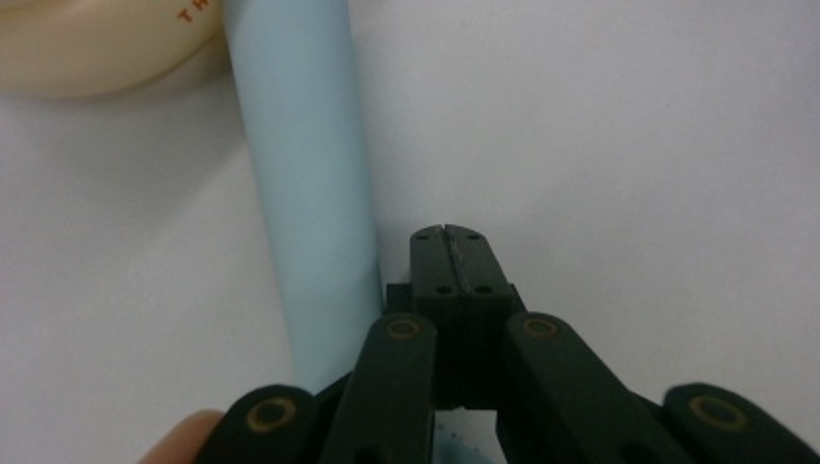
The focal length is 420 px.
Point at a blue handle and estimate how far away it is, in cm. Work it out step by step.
Position in the image: (302, 184)
Endpoints: (260, 197), (368, 182)
Apparent size = √((368 - 260)² + (197 - 182)²) = 109 px
Physical size ≈ 2.2 cm
Distance from the camera = focal length · physical size / apparent size = 420 · 2.2 / 109 = 8.5 cm
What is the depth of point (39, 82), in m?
0.103
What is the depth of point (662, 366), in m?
0.122
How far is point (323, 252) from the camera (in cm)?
8.0
